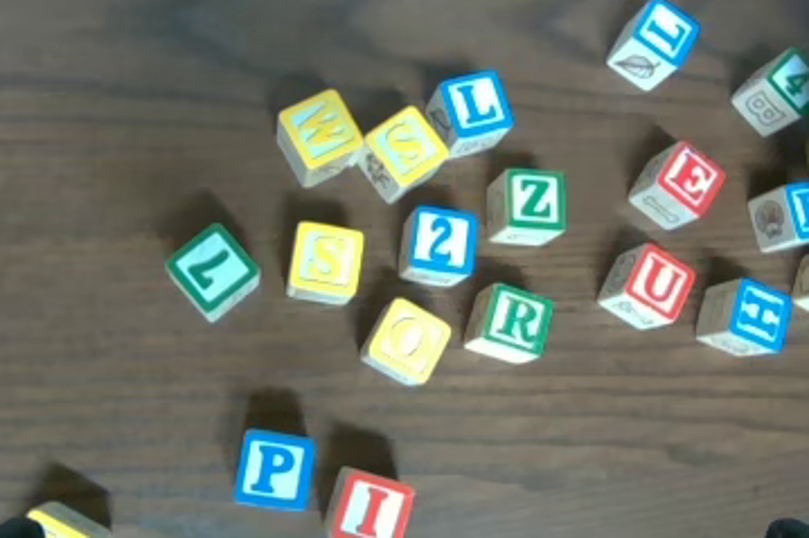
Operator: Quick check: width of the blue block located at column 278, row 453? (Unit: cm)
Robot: 3.0 cm wide.
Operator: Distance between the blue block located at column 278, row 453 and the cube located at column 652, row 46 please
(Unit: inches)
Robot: Roughly 10.9 in.
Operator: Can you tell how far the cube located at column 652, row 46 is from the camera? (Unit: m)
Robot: 0.379 m.
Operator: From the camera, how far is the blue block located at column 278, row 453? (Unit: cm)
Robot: Somewhere near 31.1 cm.
